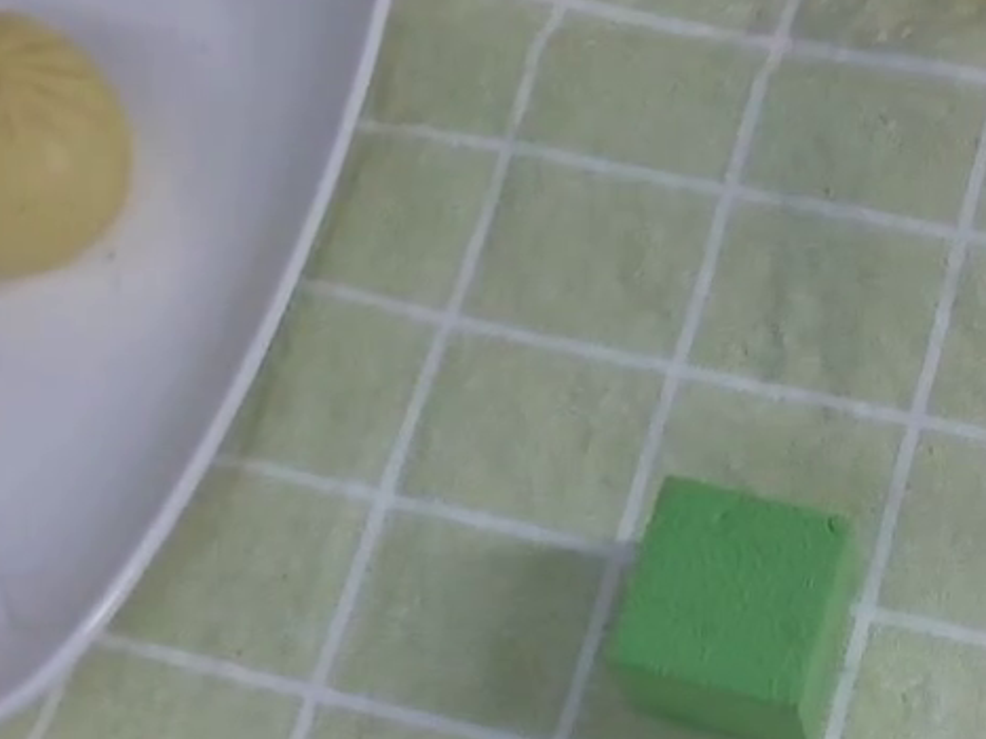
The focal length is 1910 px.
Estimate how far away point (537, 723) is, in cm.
35.6
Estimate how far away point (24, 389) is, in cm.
39.0
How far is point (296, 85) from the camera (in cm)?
40.8
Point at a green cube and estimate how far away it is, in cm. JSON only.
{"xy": [727, 636], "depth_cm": 32.1}
